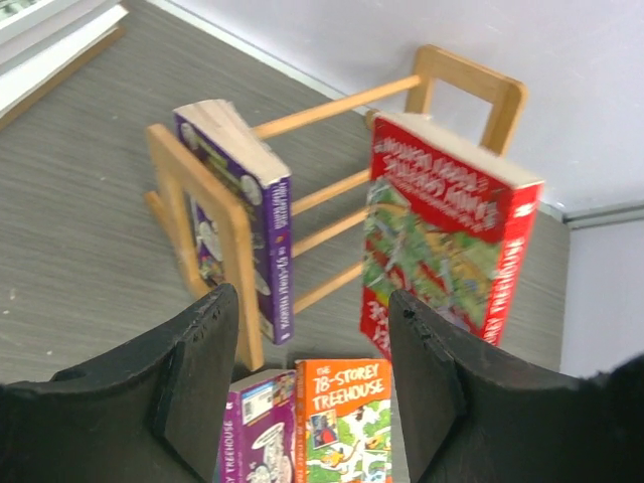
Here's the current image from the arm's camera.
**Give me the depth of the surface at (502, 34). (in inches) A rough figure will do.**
About 19 inches from the camera.

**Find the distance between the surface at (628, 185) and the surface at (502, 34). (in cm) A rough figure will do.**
Roughly 43 centimeters.

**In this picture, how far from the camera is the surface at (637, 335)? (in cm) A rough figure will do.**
The depth is 74 centimeters.

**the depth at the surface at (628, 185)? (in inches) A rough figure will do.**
I'd say 29 inches.

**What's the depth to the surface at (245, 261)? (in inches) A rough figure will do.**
That's 12 inches.

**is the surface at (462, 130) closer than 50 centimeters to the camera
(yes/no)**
No

